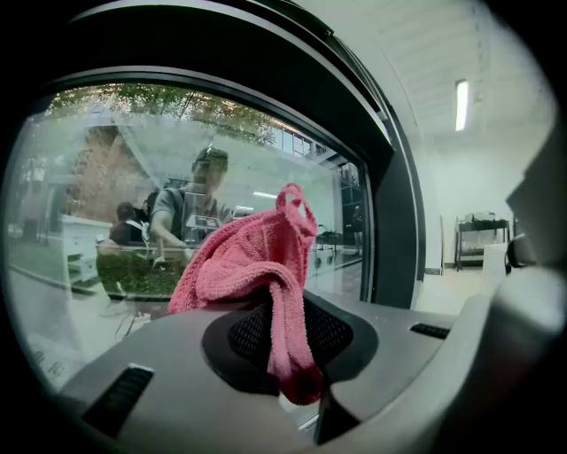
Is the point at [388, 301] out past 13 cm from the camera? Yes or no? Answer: Yes
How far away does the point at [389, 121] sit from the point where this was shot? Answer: 23.9 cm
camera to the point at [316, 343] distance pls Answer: 6.8 cm
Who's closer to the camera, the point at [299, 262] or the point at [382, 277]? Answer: The point at [299, 262]
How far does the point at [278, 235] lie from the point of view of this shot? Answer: 9.7 cm
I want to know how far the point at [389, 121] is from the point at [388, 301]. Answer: 44.2 cm
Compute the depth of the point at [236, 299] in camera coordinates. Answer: 7.5 cm
